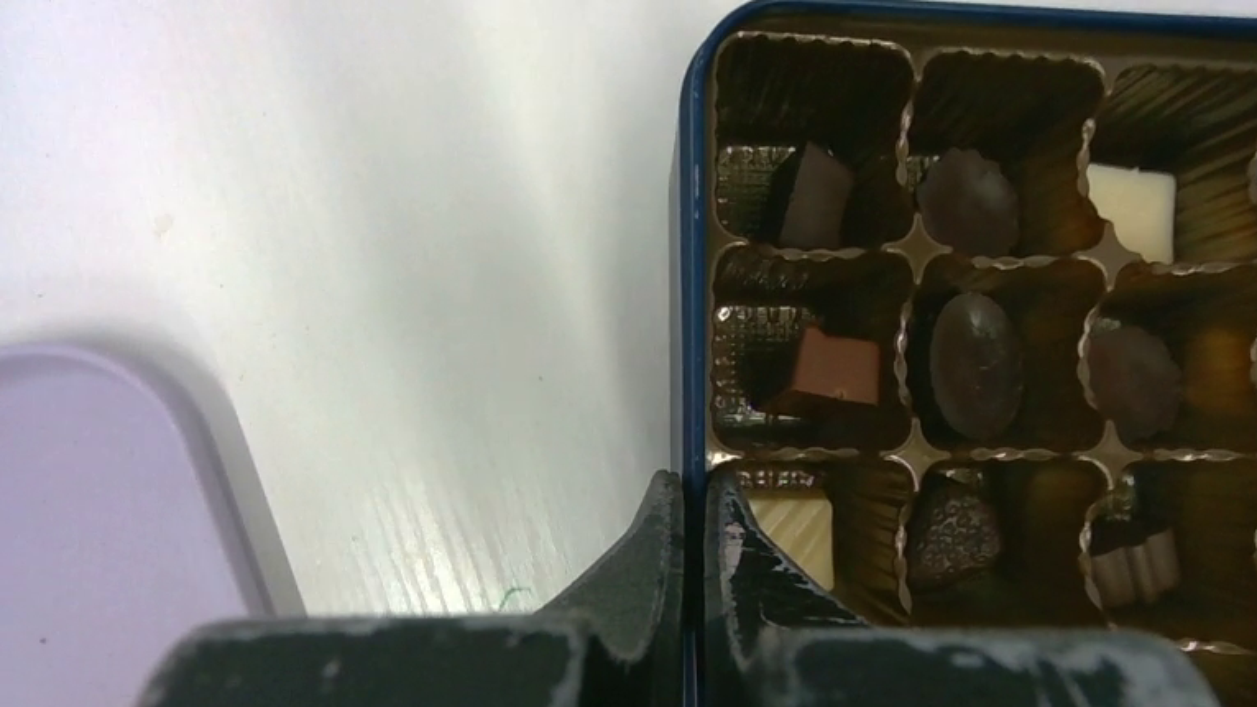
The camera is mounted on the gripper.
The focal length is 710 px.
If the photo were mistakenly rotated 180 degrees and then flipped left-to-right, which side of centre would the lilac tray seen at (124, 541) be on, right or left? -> left
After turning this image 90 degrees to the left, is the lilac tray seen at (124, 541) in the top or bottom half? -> bottom
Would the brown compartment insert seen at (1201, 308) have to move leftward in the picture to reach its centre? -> yes
